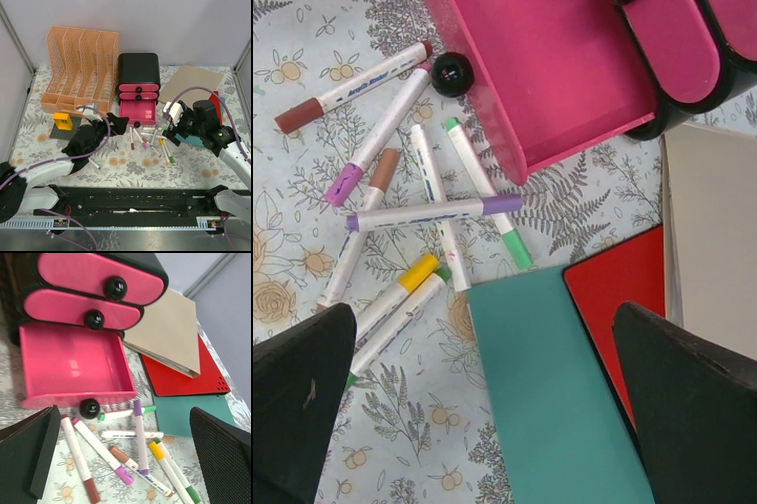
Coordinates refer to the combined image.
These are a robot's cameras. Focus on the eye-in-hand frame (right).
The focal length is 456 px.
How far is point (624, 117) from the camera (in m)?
0.365
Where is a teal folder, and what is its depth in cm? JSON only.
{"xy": [551, 399], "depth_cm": 34.1}
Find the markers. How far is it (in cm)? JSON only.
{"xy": [405, 215], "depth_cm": 30.2}
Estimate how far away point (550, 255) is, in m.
0.356
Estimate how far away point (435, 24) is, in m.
0.339
